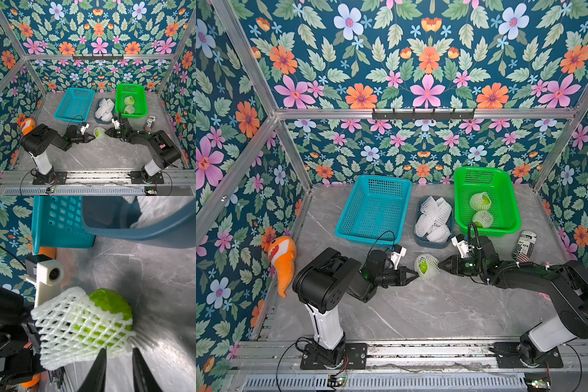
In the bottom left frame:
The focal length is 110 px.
Checking the surface at (124,265) against the surface at (194,321), the one with less depth is the surface at (194,321).
Checking the surface at (6,381) against the surface at (79,365), the one with less depth is the surface at (79,365).
Checking the surface at (59,273) against the surface at (184,323), the one with less depth is the surface at (184,323).
From the lens, the surface at (146,375) is about 6 cm away.
